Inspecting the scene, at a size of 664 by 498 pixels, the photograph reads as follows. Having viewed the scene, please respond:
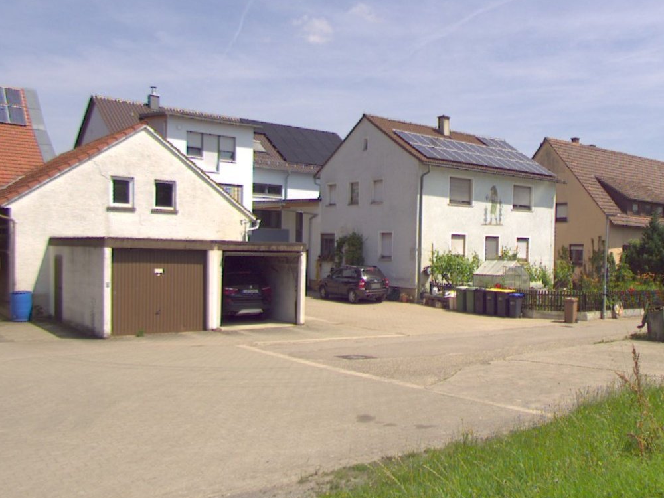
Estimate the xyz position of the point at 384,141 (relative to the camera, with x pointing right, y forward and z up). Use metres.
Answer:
(2.75, 33.46, 5.24)

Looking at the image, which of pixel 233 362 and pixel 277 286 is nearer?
pixel 233 362

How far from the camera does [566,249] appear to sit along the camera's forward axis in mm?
43027

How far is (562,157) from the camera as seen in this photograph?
142 feet

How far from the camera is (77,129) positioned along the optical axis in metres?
41.8

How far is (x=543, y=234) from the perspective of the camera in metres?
36.5

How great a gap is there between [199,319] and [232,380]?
796 cm

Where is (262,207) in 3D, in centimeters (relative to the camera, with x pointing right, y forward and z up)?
(-401, 4029, 239)

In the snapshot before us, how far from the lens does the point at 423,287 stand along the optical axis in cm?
3152

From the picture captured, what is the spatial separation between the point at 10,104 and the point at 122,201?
15478 mm

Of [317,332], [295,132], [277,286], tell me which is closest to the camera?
[317,332]

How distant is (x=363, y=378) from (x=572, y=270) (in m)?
28.0

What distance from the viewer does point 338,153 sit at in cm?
3686

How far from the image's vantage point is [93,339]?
689 inches

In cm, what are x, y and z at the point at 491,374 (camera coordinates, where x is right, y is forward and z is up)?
(297, 1191, -223)

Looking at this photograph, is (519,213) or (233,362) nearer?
(233,362)

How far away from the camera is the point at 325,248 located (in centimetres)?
3847

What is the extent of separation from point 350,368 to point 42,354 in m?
6.75

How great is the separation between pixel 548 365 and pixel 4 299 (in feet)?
57.9

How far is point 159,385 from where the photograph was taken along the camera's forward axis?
1091cm

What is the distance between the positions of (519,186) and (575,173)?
30.2 feet

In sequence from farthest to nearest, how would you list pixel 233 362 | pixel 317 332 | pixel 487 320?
1. pixel 487 320
2. pixel 317 332
3. pixel 233 362

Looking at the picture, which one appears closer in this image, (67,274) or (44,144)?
(67,274)
